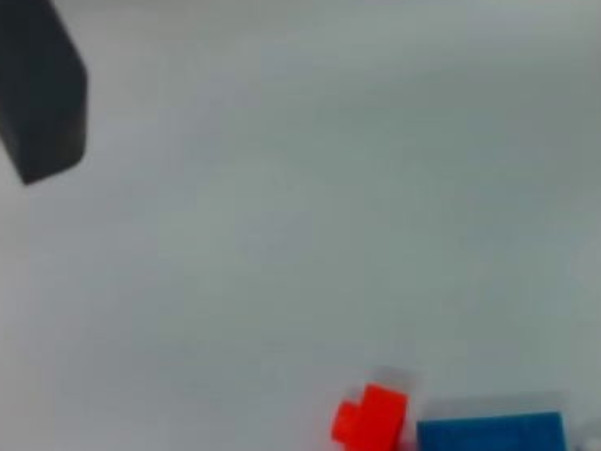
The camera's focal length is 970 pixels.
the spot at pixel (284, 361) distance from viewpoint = 22.7 centimeters
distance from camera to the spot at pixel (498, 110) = 25.8 centimeters
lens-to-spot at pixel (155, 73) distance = 26.9 centimeters
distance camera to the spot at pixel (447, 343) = 22.7 centimeters
